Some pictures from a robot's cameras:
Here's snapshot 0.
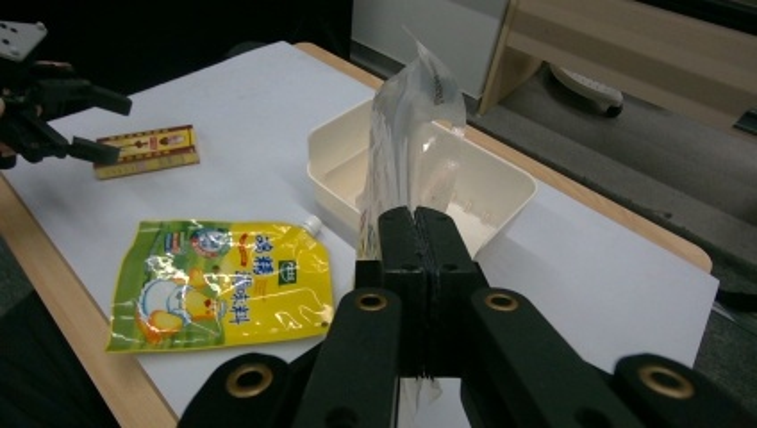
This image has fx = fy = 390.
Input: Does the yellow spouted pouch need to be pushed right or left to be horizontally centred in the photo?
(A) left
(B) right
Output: (B)
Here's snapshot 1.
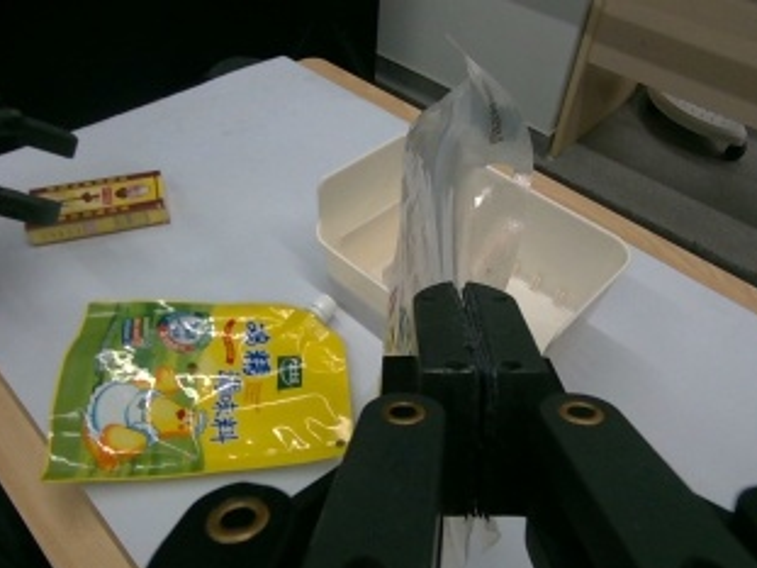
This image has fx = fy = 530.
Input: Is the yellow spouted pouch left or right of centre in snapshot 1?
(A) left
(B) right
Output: (A)
